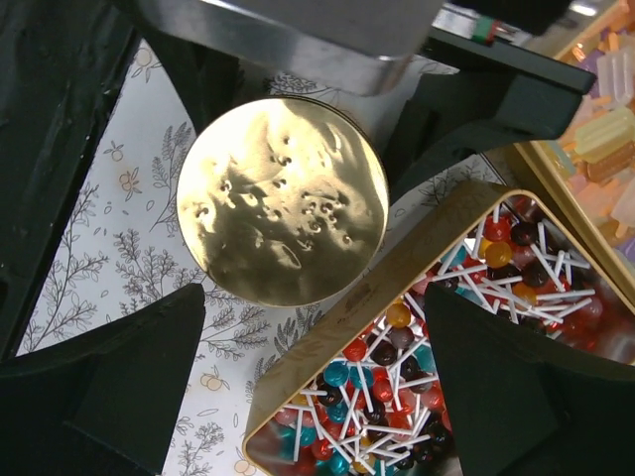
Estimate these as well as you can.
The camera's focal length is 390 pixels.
The width across the gold lid @ [283, 190] works out to 3.1 inches.
The depth of the gold lid @ [283, 190] is 5.7 inches.
